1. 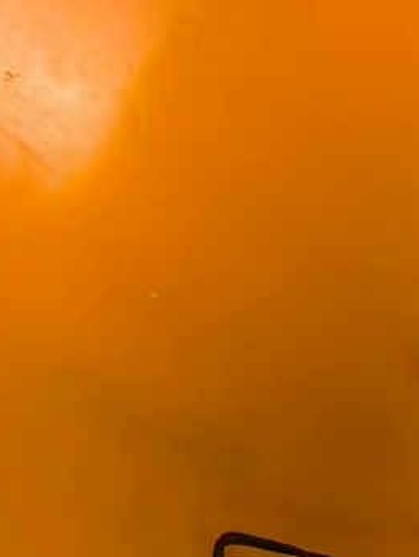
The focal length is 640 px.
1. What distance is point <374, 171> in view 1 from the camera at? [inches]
Its depth is about 3.4 inches.
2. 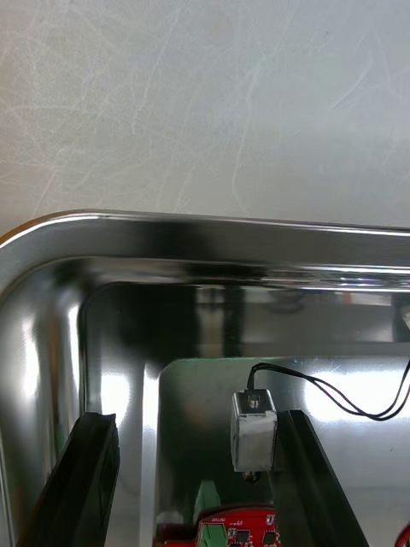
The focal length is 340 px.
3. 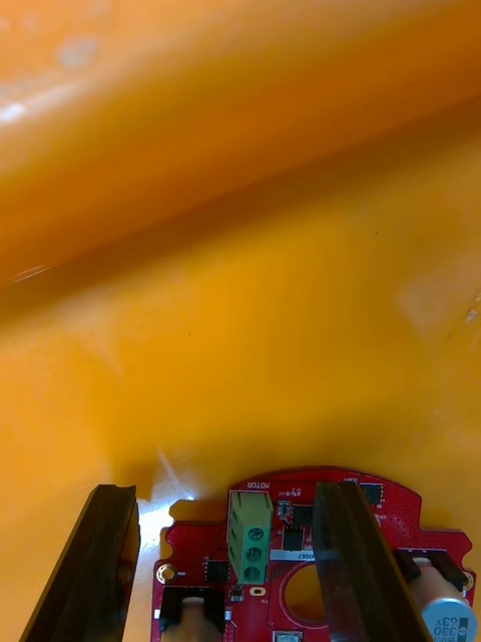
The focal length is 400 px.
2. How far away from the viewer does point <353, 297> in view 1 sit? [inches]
About 3.5 inches.
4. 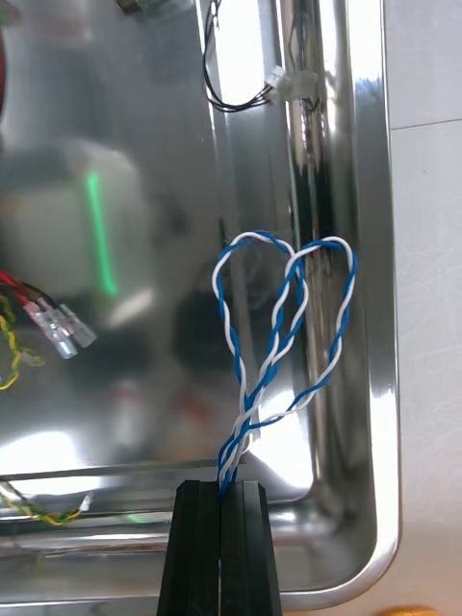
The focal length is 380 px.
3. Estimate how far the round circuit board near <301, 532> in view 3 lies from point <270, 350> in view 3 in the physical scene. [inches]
I get 2.0 inches.
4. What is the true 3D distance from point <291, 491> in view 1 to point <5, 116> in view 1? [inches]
It's about 2.6 inches.
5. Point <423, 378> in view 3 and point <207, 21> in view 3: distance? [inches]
My estimate is 3.9 inches.
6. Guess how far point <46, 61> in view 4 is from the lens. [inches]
Estimated at 5.9 inches.
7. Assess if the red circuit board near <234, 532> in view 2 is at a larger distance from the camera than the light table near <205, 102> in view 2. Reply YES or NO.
YES
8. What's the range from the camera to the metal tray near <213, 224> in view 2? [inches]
Around 3.4 inches.
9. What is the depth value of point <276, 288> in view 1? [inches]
I'd say 3.5 inches.
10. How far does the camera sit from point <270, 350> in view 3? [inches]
That's 3.9 inches.
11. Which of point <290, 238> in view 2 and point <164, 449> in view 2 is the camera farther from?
That's point <164, 449> in view 2.
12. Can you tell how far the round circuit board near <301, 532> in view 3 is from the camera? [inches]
Somewhere near 4.2 inches.
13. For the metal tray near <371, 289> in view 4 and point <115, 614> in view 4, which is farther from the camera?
Point <115, 614> in view 4 is deeper.
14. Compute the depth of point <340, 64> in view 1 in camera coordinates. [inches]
Around 3.3 inches.
